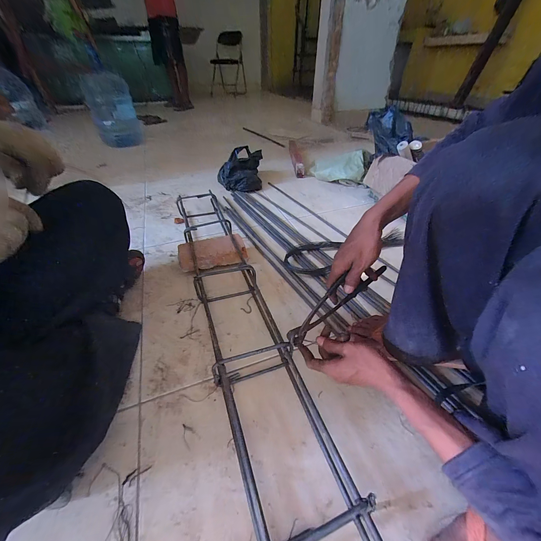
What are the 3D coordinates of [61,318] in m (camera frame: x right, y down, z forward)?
(-0.362, 0.084, 0.429)

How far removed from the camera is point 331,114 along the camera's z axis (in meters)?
1.94

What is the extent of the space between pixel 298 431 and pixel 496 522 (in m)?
0.24

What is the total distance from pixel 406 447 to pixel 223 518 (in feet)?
0.92

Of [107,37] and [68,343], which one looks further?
[107,37]

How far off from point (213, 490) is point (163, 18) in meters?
2.00

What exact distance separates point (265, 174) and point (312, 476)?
1.10m

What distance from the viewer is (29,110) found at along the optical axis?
52.94 inches

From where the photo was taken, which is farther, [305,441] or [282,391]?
[282,391]

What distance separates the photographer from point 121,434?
39.1 centimetres

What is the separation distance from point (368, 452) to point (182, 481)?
0.899ft

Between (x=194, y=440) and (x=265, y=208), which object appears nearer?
(x=194, y=440)

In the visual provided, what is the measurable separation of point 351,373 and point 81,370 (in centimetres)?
43.2

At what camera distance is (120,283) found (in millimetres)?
546

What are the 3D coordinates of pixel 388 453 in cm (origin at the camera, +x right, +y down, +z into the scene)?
(17.9, 27.7, 37.4)

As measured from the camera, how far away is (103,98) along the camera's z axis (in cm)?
118.0

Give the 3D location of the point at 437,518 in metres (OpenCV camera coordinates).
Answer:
(0.214, 0.319, 0.317)

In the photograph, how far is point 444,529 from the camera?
0.980ft

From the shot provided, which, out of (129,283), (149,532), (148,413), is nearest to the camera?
(149,532)

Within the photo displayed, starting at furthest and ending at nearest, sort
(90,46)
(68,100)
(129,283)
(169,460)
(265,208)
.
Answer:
(68,100) → (90,46) → (265,208) → (129,283) → (169,460)

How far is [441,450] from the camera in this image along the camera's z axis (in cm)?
26.0

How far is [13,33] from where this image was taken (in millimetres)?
1376

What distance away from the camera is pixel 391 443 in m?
0.38
